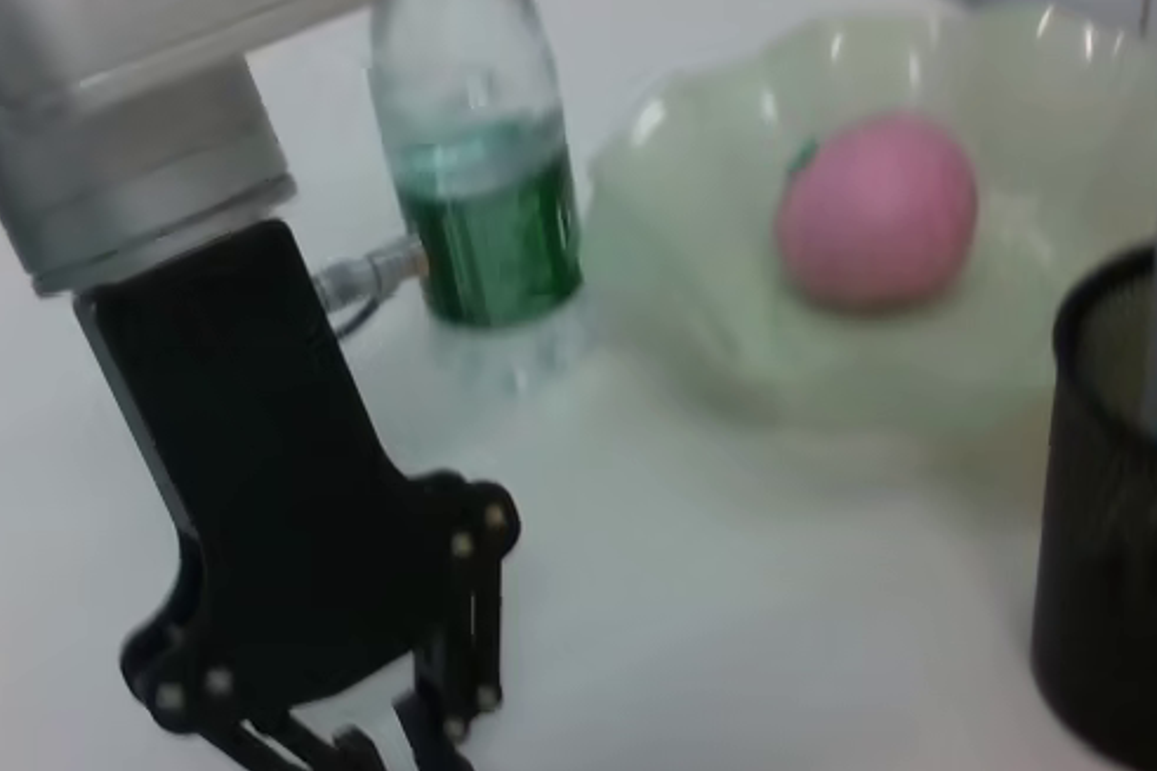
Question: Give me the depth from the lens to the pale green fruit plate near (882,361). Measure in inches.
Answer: roughly 18.6 inches

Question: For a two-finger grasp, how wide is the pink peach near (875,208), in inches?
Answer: roughly 2.5 inches

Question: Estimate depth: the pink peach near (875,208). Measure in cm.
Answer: roughly 46.3 centimetres

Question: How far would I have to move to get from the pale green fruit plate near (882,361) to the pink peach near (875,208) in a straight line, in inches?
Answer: roughly 2.0 inches

